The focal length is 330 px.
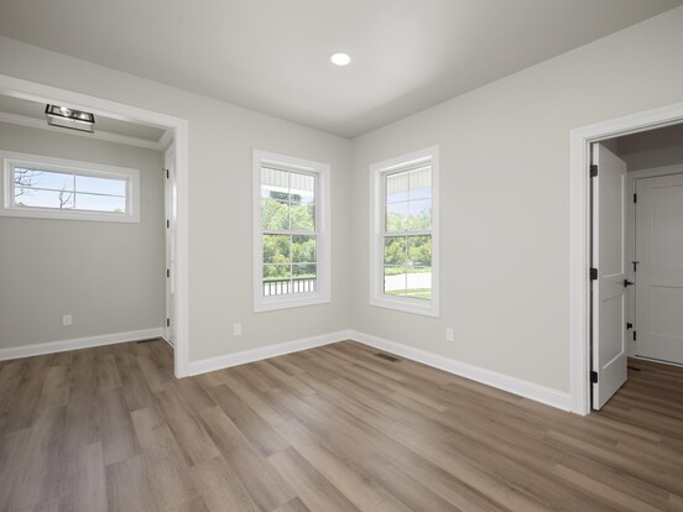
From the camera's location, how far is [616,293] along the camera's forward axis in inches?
110

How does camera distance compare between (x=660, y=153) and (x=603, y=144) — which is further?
(x=660, y=153)

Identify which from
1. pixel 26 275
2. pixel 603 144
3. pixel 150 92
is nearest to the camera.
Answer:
pixel 603 144

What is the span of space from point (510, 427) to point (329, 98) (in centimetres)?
336

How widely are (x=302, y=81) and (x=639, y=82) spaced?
262 cm

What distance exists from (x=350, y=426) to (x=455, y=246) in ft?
6.51

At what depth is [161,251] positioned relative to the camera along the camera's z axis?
16.5 ft

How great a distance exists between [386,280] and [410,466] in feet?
8.49

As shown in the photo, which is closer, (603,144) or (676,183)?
(603,144)

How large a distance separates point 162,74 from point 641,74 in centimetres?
381

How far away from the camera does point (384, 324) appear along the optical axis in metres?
4.19

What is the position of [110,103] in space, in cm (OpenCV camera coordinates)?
(-201, -134, 295)

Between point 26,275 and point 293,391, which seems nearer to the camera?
point 293,391

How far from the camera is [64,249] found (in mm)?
4329

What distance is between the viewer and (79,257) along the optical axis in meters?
4.42

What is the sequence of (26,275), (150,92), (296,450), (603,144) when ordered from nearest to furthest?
(296,450) → (603,144) → (150,92) → (26,275)

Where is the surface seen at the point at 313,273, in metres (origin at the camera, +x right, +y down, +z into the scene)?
(-0.37, 0.25, 4.50)

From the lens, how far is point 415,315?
3781 millimetres

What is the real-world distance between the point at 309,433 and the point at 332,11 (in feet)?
9.42

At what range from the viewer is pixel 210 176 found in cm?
351

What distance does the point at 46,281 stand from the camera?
4.23 meters

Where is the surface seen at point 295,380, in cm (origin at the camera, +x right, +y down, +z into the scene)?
(-45, 123, 324)

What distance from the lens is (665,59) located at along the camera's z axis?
2.04 meters
